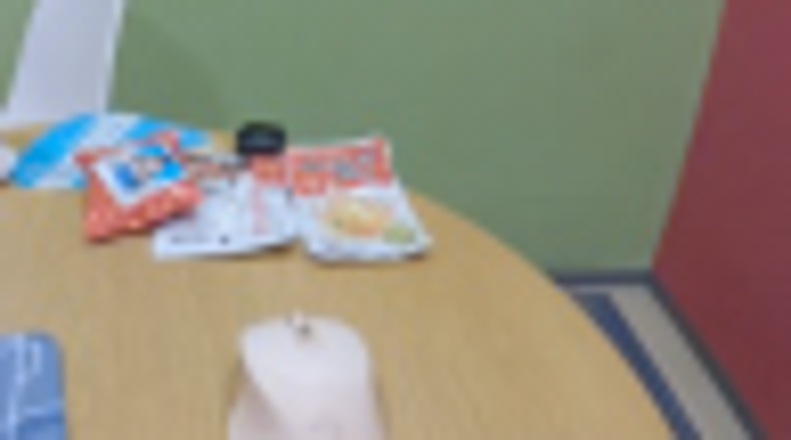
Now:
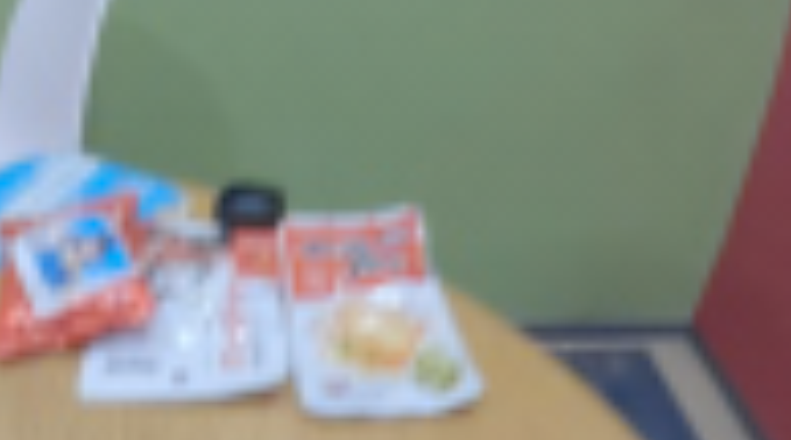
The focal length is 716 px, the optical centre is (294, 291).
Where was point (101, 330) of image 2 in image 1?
[169, 214]
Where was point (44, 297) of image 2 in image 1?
[123, 196]
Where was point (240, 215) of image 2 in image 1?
[254, 147]
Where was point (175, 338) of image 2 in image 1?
[217, 220]
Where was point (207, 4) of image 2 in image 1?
out of view
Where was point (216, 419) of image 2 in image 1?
[251, 266]
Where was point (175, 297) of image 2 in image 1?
[217, 194]
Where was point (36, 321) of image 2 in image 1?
[119, 211]
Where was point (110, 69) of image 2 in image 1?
[116, 54]
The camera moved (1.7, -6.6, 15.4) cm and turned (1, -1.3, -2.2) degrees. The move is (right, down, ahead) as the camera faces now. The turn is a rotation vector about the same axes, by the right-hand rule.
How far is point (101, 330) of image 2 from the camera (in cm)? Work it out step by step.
Match in image 1: (169, 214)
Lens distortion: small
Corrected for the turn = (169, 214) rotated by (-1, 1.3, 2.2) degrees = (189, 222)
Shift in y = 222 − 330 = -108 px
Pixels from centre = 222 − 291 = -69 px
Depth = (focal length × move down − pixels from centre × move ahead) / shift = (716 × (-6.6) − (-69) × 15.4) / (-108) = (-4725.6 − (-1062.6)) / (-108) = -3663 / (-108) = 33.9 cm
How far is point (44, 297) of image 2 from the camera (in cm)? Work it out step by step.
Match in image 1: (123, 196)
Lens distortion: too large to triangulate
Depth by eye ≈ 33.6 cm
